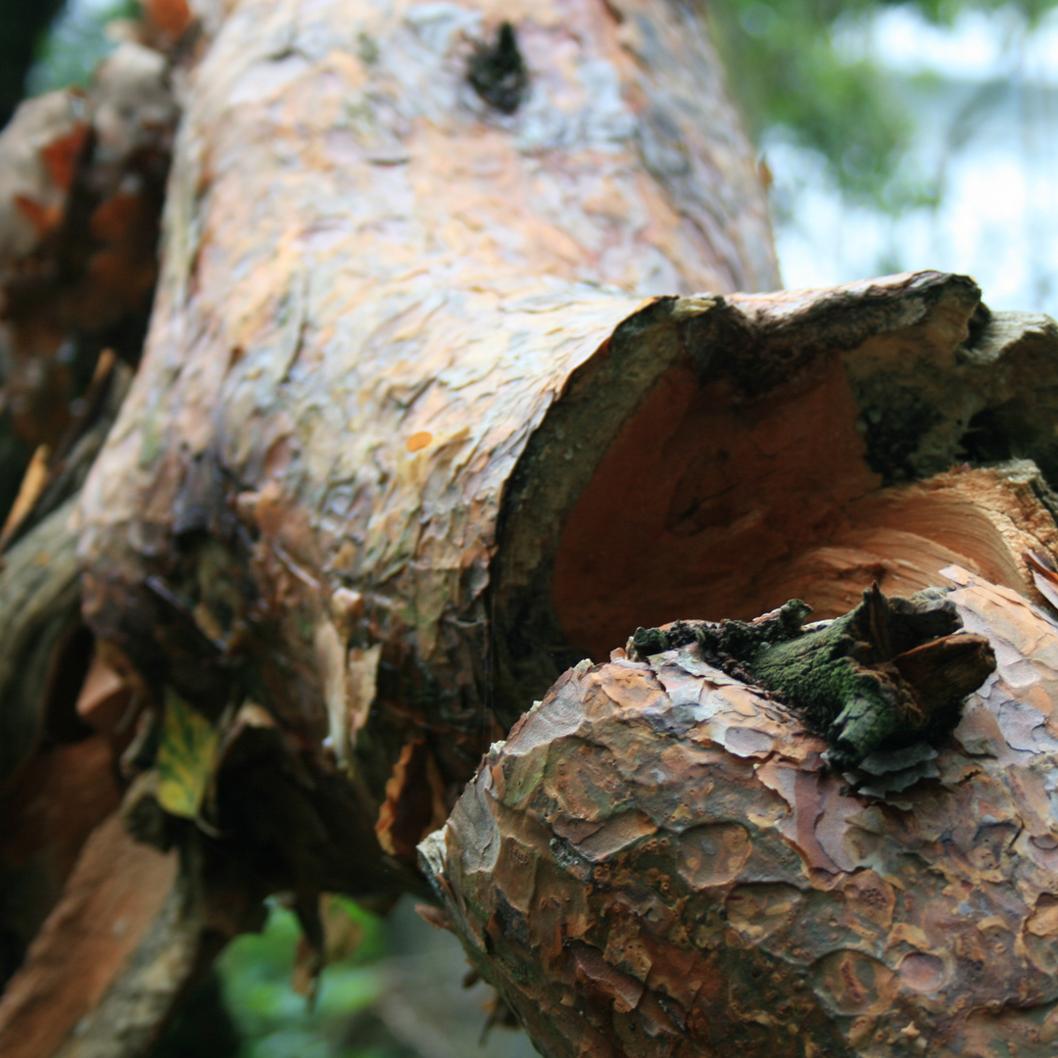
the knot on branch @ (850, 668) distance to camera: 33.2 centimeters
the yellowed leaf @ (184, 757) camera depth: 64.4 centimeters
estimated depth of point (889, 665): 33.2 centimeters
viewer distance to point (612, 170): 69.2 centimeters
point (425, 600) depth estimate: 45.3 centimeters
point (538, 575) z distance from camera: 43.8 centimeters
